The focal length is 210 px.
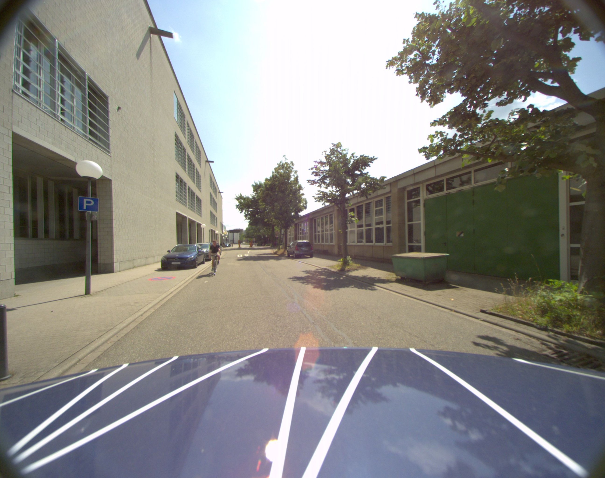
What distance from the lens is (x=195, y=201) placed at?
31254 mm

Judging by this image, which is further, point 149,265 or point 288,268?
point 149,265

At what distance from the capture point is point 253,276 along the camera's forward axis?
32.8ft

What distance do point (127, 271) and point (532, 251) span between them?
18.1 metres

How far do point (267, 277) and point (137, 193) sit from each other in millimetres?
10668

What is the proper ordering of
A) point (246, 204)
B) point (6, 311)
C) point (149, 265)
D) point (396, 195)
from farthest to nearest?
point (246, 204)
point (149, 265)
point (396, 195)
point (6, 311)

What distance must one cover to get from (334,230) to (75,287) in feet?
53.7

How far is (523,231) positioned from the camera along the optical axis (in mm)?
6896

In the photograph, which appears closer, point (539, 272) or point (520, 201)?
point (539, 272)

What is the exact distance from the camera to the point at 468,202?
8.50 metres

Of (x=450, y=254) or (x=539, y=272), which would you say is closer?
(x=539, y=272)

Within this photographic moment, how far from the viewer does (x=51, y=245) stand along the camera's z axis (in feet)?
34.0

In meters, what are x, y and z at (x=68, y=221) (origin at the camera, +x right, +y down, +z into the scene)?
(-13.24, -1.12, 11.97)

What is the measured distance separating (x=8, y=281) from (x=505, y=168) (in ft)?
42.1

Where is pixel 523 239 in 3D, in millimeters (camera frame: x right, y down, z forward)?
(7112, -71, 6878)

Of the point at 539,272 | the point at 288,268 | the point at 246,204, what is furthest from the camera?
the point at 246,204

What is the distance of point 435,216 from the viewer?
32.6 feet

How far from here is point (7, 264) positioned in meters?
5.90

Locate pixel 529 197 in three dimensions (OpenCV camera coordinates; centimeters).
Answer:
(712, -139, 671)

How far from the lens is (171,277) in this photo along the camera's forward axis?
10073mm

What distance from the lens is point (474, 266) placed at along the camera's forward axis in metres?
8.35

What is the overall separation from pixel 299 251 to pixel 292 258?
1754 mm

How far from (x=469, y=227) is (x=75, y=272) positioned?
64.7ft
